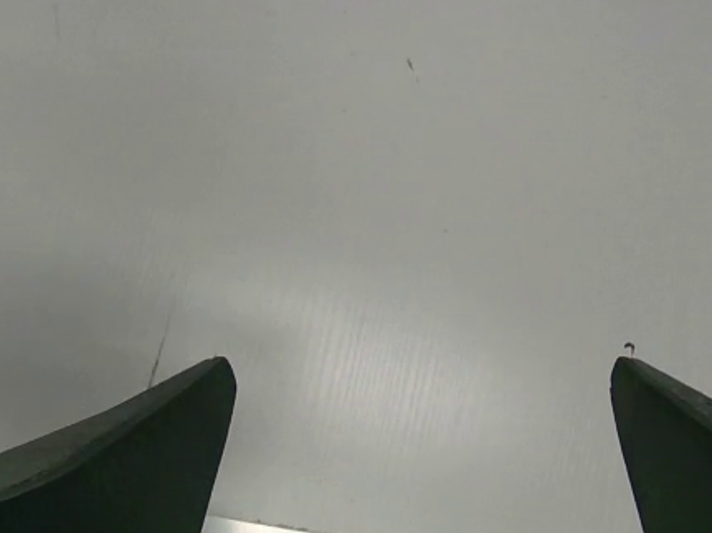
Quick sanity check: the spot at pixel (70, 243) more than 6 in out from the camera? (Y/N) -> Y
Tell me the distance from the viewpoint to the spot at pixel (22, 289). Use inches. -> 12.9 in
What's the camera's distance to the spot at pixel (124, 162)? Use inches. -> 13.5 in
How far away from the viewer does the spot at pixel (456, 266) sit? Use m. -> 0.378 m
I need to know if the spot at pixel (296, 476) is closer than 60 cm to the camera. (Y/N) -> Y
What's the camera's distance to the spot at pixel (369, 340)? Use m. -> 0.362 m
